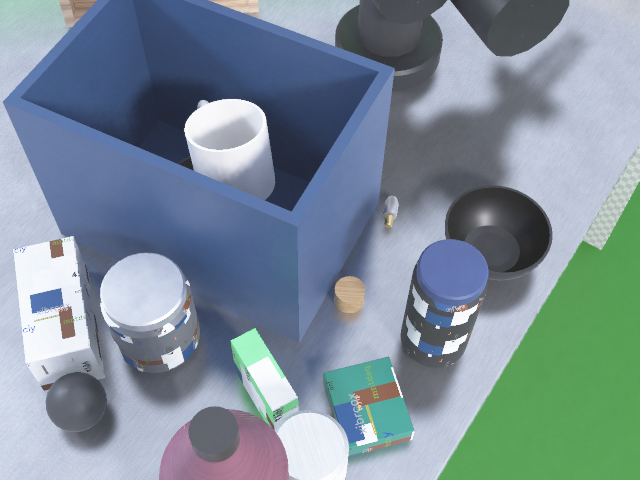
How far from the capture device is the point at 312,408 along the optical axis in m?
0.852

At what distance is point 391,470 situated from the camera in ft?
2.689

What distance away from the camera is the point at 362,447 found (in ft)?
2.668

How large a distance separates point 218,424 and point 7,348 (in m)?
0.449

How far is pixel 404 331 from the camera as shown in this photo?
0.862 meters

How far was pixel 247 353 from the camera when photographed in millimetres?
803

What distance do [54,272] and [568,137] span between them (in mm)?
620

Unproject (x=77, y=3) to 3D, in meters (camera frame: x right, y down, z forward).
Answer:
(-0.324, -0.316, 1.143)

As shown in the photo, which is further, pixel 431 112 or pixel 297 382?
pixel 431 112

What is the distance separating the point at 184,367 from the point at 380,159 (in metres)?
0.297

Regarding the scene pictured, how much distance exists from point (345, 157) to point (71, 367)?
33.6 centimetres

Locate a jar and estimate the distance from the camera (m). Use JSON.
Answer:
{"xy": [150, 312], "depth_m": 0.790}

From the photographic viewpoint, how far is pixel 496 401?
169.5 centimetres

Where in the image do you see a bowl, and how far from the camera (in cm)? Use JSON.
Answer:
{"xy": [501, 229], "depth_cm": 96.5}

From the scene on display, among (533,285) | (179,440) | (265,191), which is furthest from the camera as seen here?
(533,285)

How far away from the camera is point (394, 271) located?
939mm

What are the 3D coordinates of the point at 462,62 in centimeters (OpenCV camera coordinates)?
(18.5, -23.0, 111.0)

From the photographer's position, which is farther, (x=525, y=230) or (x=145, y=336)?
(x=525, y=230)

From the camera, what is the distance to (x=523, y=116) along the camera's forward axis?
3.484ft
